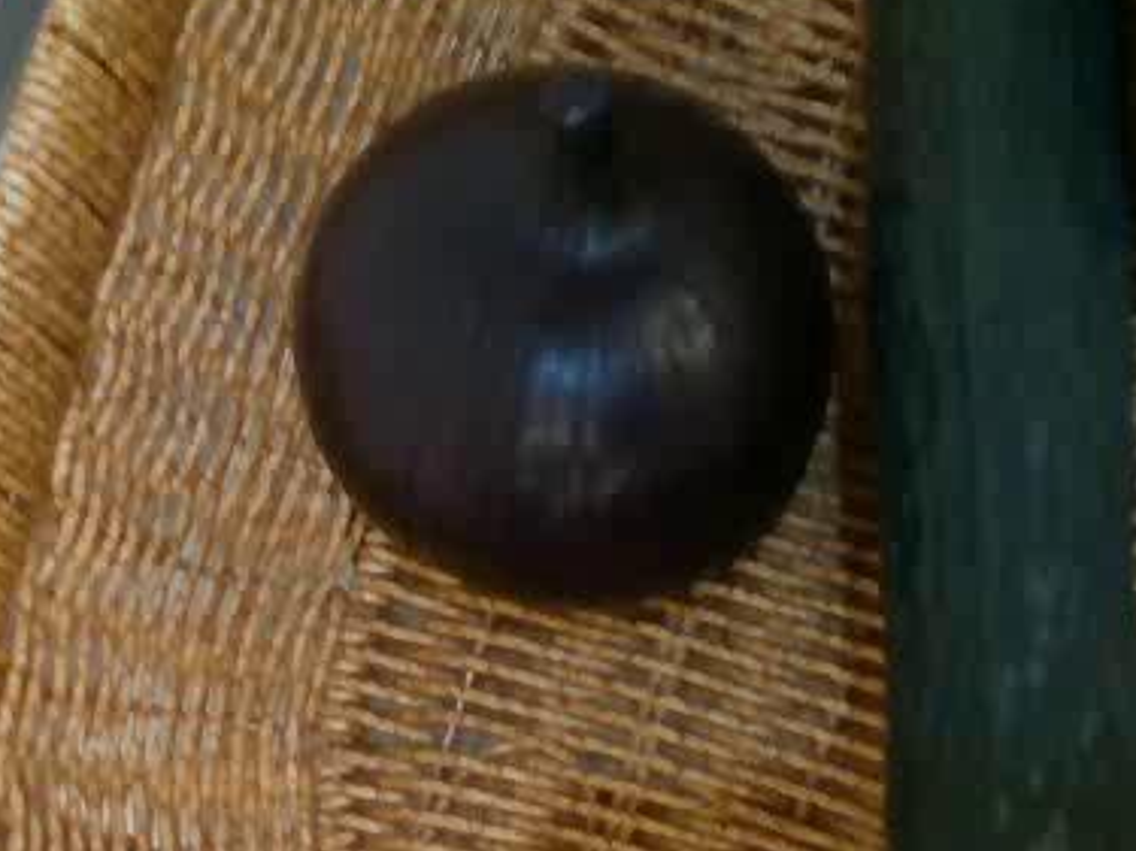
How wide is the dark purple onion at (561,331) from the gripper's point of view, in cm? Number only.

7.9

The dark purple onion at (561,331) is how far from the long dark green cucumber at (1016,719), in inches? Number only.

3.2

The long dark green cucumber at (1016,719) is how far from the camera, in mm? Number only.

241

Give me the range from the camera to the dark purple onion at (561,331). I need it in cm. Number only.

24.9

